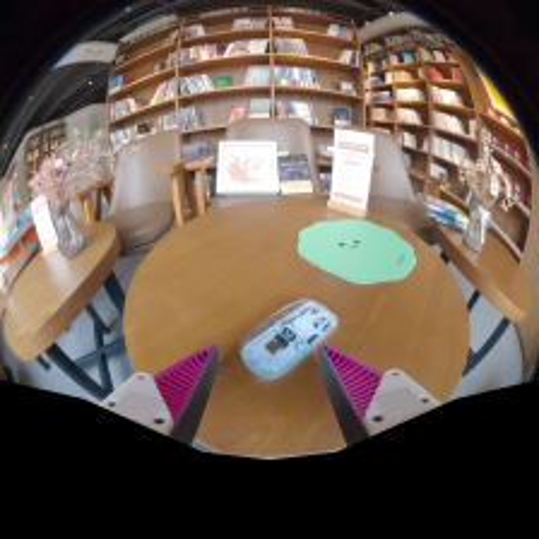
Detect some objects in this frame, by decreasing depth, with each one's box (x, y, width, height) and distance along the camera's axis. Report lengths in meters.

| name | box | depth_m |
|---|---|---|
| book | [229, 106, 16, 17] | 1.648 |
| book | [334, 108, 17, 20] | 1.597 |
| brown leather chair | [346, 128, 90, 115] | 1.059 |
| brown leather chair | [209, 118, 113, 94] | 0.960 |
| book | [277, 154, 36, 41] | 0.951 |
| white framed picture | [217, 140, 62, 55] | 0.945 |
| brown leather chair | [106, 130, 74, 125] | 0.931 |
| white sign stand | [327, 130, 48, 87] | 0.454 |
| green mouse pad | [298, 219, 118, 65] | 0.363 |
| wooden side table | [125, 197, 344, 260] | 0.302 |

